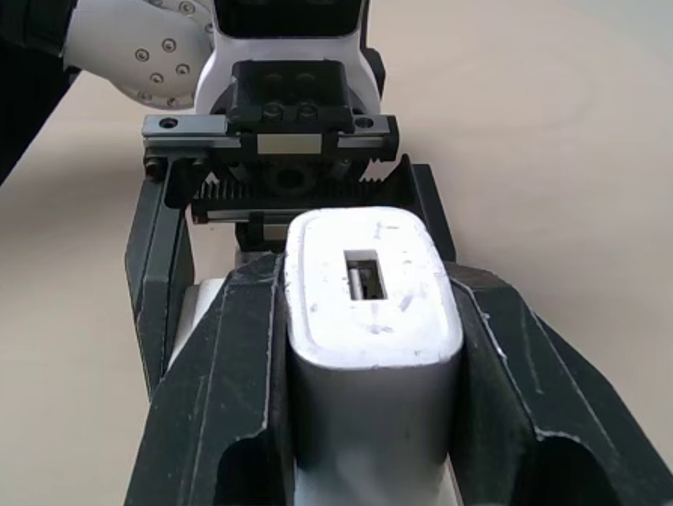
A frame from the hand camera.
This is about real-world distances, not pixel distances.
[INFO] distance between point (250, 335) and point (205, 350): 0.2 inches.
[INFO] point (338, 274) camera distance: 3.2 inches.
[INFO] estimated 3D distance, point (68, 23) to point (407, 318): 8.3 inches.
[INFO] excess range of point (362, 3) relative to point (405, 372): 3.5 inches.
